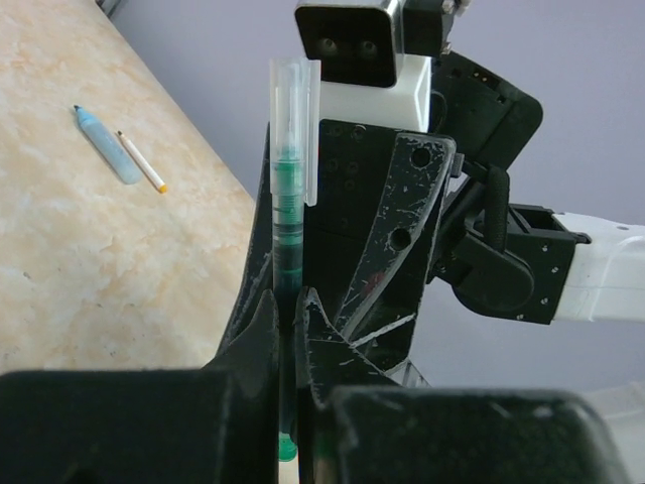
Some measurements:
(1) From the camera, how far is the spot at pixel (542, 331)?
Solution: 0.645 m
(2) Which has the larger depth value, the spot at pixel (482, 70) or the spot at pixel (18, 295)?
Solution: the spot at pixel (18, 295)
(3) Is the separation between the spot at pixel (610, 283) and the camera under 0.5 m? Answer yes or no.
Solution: yes
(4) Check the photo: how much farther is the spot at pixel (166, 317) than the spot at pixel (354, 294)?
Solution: 0.213 m
